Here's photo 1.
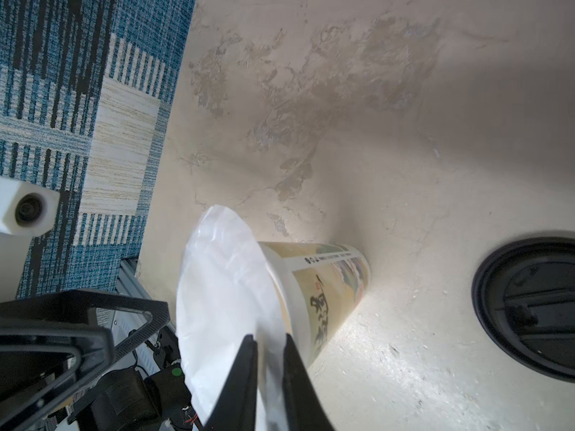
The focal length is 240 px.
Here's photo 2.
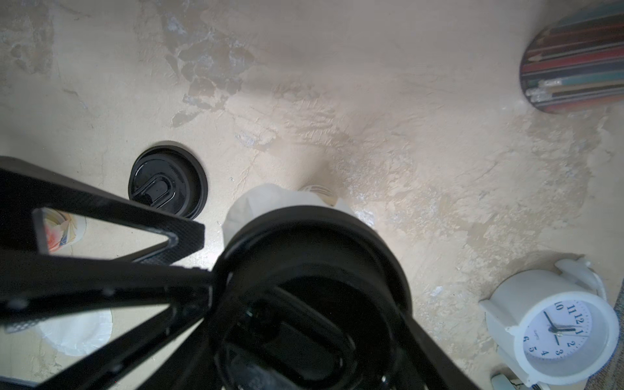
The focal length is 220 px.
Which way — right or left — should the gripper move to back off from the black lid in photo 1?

left

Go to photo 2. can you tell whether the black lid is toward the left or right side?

left

